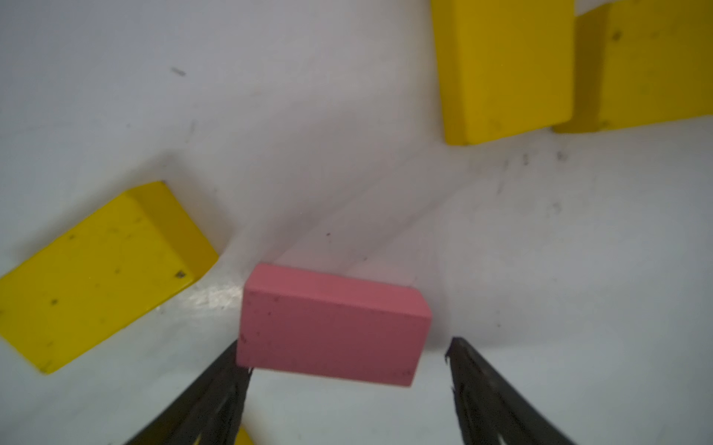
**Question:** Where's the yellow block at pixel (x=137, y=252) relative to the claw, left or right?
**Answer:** left

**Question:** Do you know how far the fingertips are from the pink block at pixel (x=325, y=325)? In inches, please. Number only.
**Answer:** 1.1

